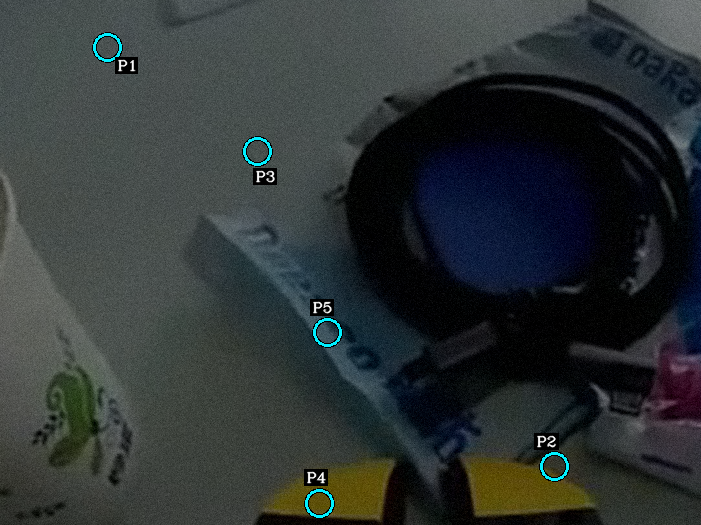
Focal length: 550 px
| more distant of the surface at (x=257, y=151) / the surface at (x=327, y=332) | the surface at (x=257, y=151) |
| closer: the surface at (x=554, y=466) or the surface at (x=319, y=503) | the surface at (x=319, y=503) |
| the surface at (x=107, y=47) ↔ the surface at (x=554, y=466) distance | 31cm |
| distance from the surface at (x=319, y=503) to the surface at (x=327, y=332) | 6cm |
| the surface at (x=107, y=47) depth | 29cm |
